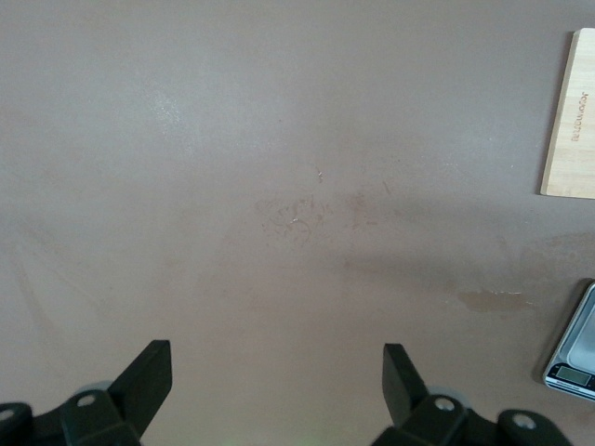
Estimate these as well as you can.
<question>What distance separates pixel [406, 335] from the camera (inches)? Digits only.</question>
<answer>24.6</answer>
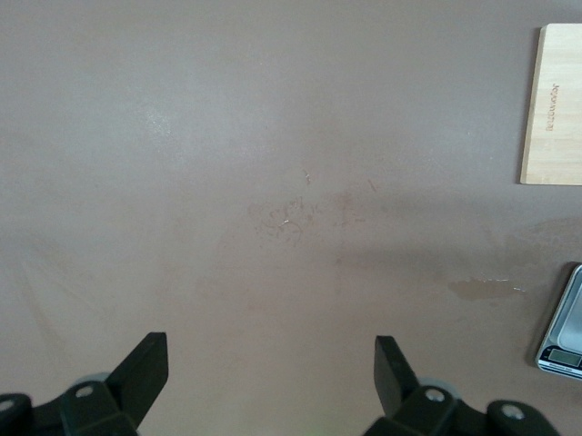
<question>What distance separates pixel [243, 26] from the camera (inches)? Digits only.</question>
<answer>21.5</answer>
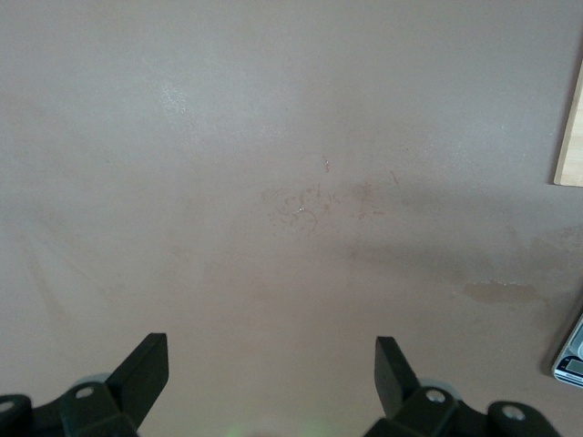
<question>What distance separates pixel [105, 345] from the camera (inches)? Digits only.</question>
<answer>25.7</answer>
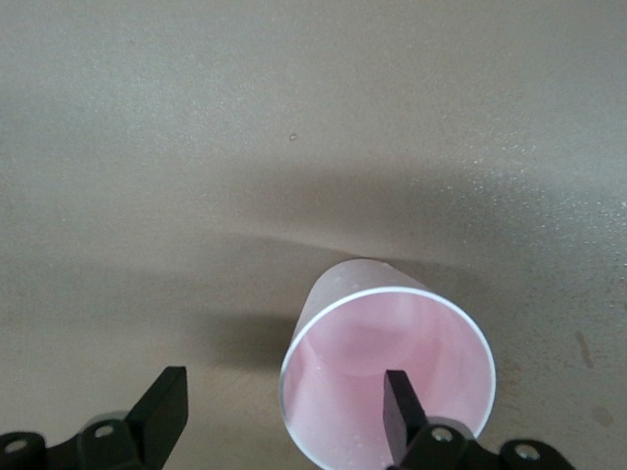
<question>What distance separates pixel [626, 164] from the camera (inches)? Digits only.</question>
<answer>8.5</answer>
